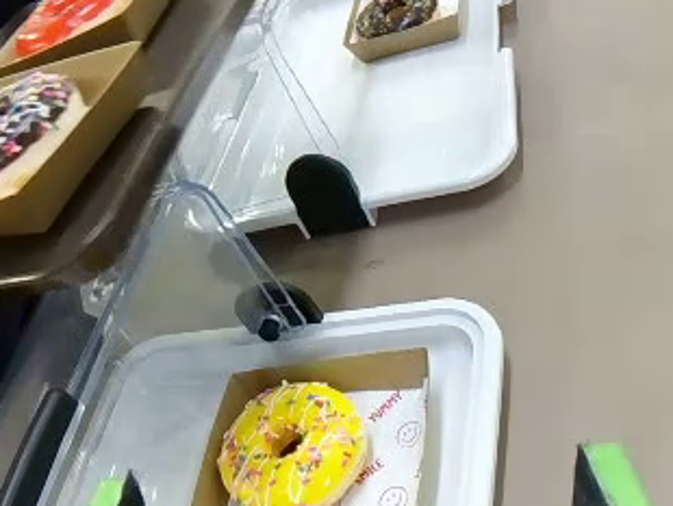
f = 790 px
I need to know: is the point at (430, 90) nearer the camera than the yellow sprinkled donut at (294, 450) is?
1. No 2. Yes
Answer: 1
